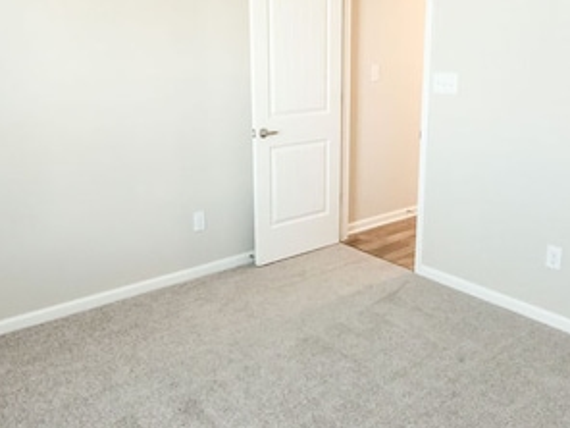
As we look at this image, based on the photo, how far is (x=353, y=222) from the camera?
14.6 ft

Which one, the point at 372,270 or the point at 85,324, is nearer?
the point at 85,324

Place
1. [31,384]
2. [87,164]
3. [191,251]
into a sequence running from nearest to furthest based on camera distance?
[31,384] → [87,164] → [191,251]

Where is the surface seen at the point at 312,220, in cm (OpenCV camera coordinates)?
(20, 4, 400)

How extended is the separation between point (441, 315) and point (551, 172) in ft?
3.11

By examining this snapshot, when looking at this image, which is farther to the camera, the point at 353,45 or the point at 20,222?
the point at 353,45

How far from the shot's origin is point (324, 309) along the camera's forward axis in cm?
318

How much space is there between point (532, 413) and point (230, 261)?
80.1 inches

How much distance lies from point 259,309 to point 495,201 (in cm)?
147

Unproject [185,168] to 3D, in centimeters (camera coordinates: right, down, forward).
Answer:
(-61, -28, 336)

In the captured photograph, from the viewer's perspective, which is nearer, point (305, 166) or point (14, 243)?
point (14, 243)

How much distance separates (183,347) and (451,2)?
2365 millimetres

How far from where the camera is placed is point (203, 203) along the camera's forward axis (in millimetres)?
3499

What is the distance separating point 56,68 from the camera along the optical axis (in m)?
2.73

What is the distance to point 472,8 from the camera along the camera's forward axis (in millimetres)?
2982

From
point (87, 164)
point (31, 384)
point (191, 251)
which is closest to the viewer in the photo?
point (31, 384)

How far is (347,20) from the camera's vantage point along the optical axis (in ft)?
12.5

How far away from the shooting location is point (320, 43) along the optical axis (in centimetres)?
366

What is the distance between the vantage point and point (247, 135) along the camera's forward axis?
3.58 m

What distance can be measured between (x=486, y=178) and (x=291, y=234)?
1367mm

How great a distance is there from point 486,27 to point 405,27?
1.40 m

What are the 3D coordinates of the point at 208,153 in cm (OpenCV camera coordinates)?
(-48, -39, 343)

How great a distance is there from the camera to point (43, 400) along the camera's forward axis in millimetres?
2378
